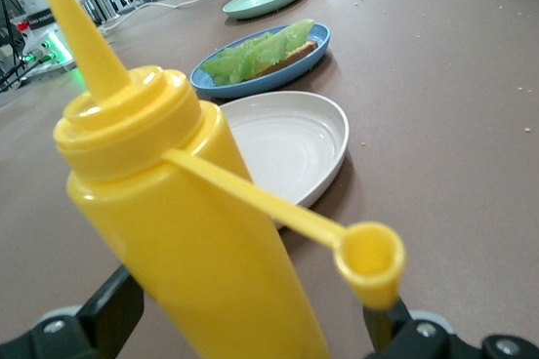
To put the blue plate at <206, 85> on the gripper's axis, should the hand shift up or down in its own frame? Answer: Up.
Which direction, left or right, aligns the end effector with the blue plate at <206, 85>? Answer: Left.
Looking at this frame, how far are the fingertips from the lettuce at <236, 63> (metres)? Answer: 0.348m.
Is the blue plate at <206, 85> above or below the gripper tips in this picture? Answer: Above.
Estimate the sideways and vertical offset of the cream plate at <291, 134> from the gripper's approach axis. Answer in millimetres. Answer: Right: 21mm and up: 41mm.
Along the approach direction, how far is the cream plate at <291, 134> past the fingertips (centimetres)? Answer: 18.1cm.
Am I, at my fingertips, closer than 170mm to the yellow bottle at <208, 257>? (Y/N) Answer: Y.
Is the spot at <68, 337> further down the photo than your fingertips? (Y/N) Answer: Y.
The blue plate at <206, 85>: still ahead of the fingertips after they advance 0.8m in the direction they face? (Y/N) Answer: N.
